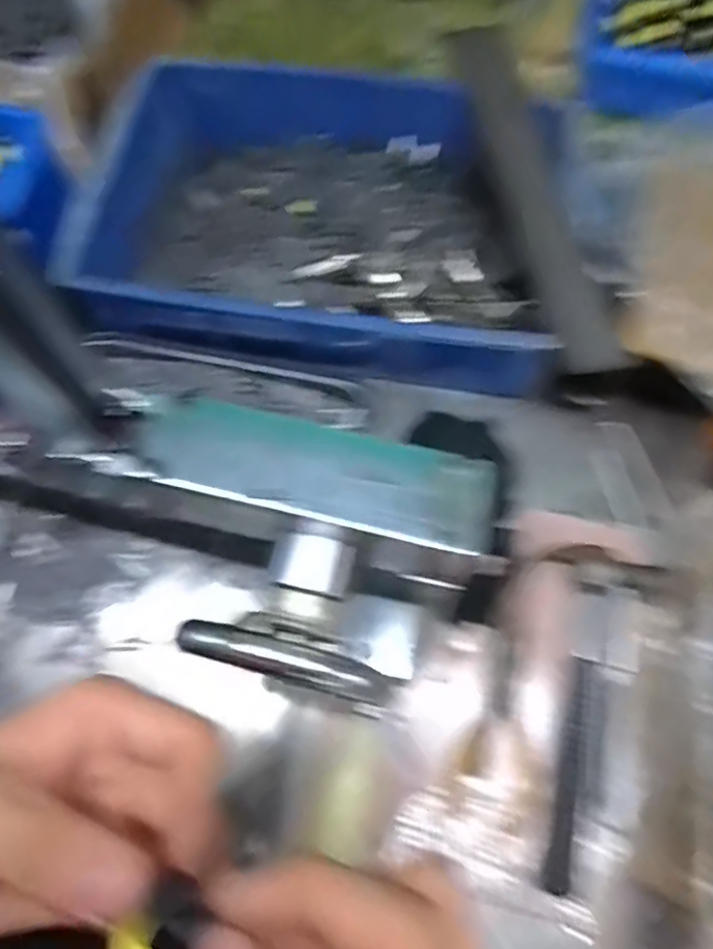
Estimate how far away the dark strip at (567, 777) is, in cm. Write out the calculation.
Opposite edges: (581, 659), (553, 896)
Real span ≈ 14.6 cm
Span in pixels = √((581 − 553)² + (896 − 659)²) = 239 px
Focal length ≈ 590 px
Depth = focal length × real span ÷ span in pixels = 590 × 14.6 ÷ 239 = 36.0 cm
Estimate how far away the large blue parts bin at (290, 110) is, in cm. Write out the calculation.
Opposite edges: (51, 257), (551, 344)
Real span ≈ 41.0 cm
Span in pixels = √((551 − 51)² + (344 − 257)²) = 508 px
Depth = focal length × real span ÷ span in pixels = 590 × 41.0 ÷ 508 = 47.6 cm
